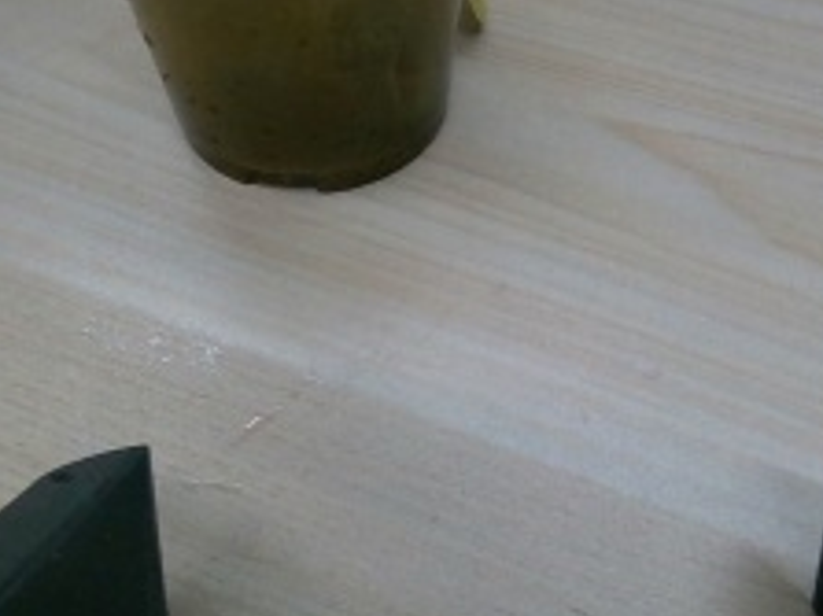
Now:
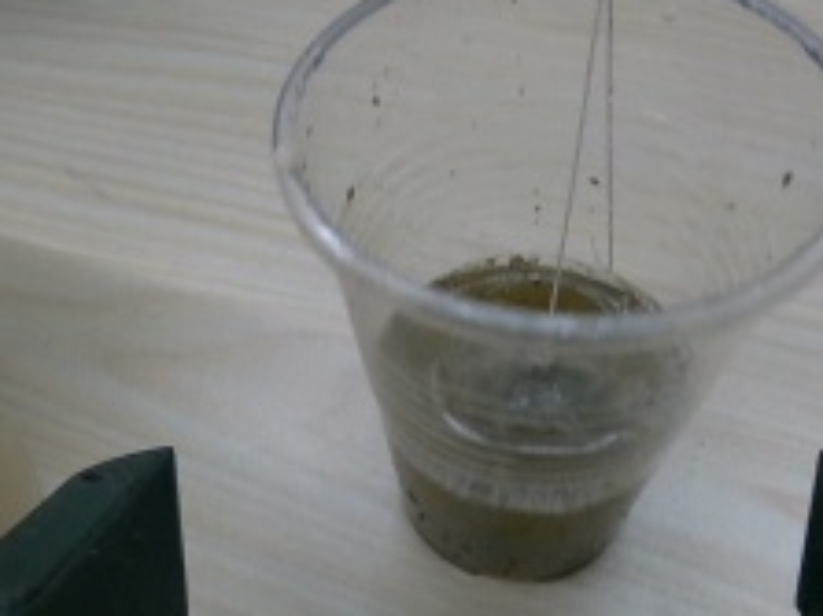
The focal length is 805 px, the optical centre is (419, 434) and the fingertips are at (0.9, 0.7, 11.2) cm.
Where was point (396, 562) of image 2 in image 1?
[156, 170]
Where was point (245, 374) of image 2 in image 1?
out of view
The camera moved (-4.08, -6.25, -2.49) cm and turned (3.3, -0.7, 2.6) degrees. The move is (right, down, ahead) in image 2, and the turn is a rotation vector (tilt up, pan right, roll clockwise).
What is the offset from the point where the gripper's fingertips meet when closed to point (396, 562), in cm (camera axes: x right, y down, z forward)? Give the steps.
In image 1: (156, 170)
Lens distortion: small
With the camera's turn undone = (156, 170) rotated by (-3.3, 0.7, -2.6) degrees = (161, 233)
Shift in y = 233 − 562 = -329 px
Pixels from centre = 233 − 434 = -201 px
Depth = (focal length × move down − pixels from centre × move ahead) / shift = (805 × (-6.25) − (-201) × (-2.49)) / (-329) = (-5031.25 − 500.49) / (-329) = -5531.74 / (-329) = 16.8 cm
Right of the camera = (x − centre x) × depth / focal length = (396 − 419) × 16.8 / 805 = -0.5 cm
Down from the camera = (y − centre y) × depth / focal length = (562 − 434) × 16.8 / 805 = 2.7 cm
From the fingertips = (right, down, depth) − fingertips = (-0.5, 2.7, 16.8) − (0.9, 0.7, 11.2) = (-1.4, 2.0, 5.6) cm
Would the fingertips close on that exact spot? no
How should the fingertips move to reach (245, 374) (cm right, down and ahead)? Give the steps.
In image 1: out of view, so can't triangulate
Depth by eye ≈ 19.5 cm
Right of the camera = (x − centre x) × depth / focal length = (245 − 419) × 19.5 / 805 = -4.2 cm
Down from the camera = (y − centre y) × depth / focal length = (374 − 434) × 19.5 / 805 = -1.5 cm
From the fingertips = (right, down, depth) − fingertips = (-4.2, -1.5, 19.5) − (0.9, 0.7, 11.2) = (-5.1, -2.2, 8.3) cm
Would the fingertips close on that exact spot? no
